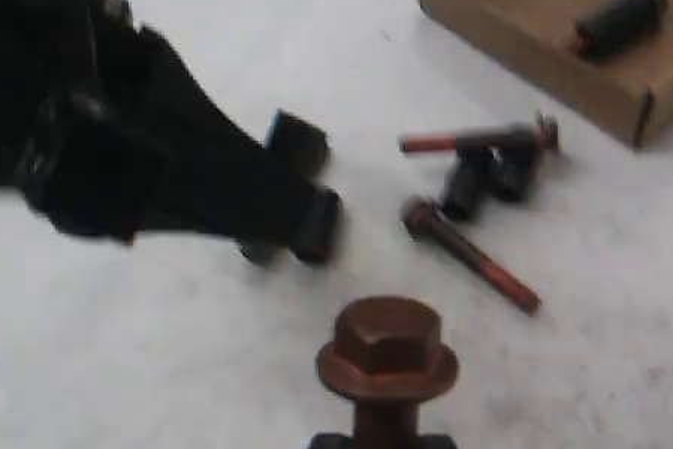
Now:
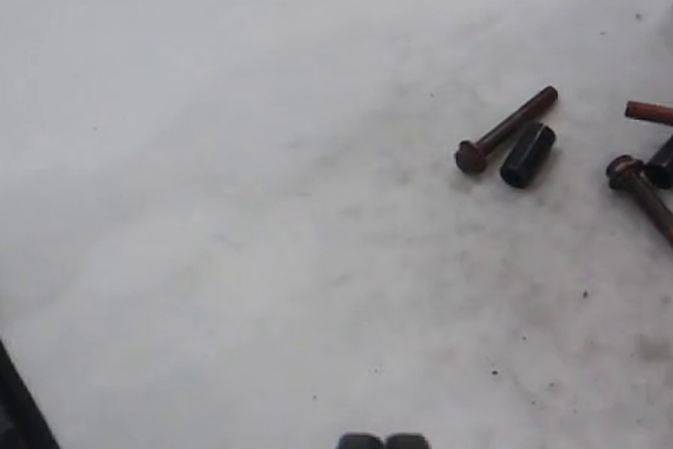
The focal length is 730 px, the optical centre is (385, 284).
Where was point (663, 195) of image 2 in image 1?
[466, 231]
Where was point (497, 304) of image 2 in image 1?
[327, 412]
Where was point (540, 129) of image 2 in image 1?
[316, 194]
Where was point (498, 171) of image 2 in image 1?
[292, 253]
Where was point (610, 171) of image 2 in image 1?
[404, 223]
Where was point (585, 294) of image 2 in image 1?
hidden
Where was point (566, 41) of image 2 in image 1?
[318, 81]
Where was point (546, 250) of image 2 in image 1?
hidden
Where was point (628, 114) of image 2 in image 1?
[405, 149]
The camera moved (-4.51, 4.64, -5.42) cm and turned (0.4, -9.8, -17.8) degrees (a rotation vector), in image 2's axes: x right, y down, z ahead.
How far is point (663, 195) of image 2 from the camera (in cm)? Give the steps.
Match in image 1: (466, 231)
Lens distortion: small
Corrected for the turn = (466, 231) rotated by (-0.4, 9.8, 17.8) degrees = (606, 282)
Parallax in y = 282 − 195 = 87 px
Pixels from centre = 282 − 284 = -2 px
Depth = (focal length × move down − pixels from centre × move ahead) / parallax = (730 × 4.64 − (-2) × (-5.42)) / 87 = (3387.2 − 10.84) / 87 = 3376.36 / 87 = 38.8 cm
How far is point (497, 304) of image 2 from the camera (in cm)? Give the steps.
Match in image 1: (327, 412)
Lens distortion: small
Corrected for the turn = (327, 412) rotated by (-0.4, 9.8, 17.8) degrees = (413, 412)
Parallax in y = 412 − 304 = 108 px
Pixels from centre = 412 − 284 = 128 px
Depth = (focal length × move down − pixels from centre × move ahead) / parallax = (730 × 4.64 − 128 × (-5.42)) / 108 = (3387.2 − (-693.76)) / 108 = 4080.96 / 108 = 37.8 cm
